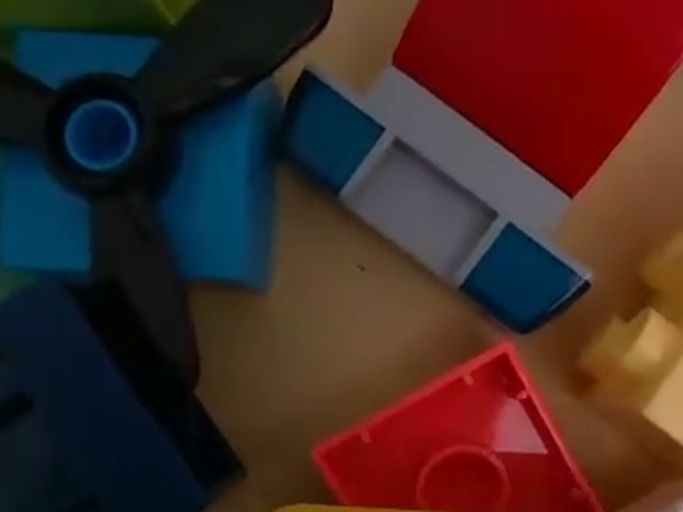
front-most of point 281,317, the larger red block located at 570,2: The larger red block located at 570,2.
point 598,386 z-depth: 102 millimeters.
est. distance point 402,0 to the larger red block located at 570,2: 37 millimeters.
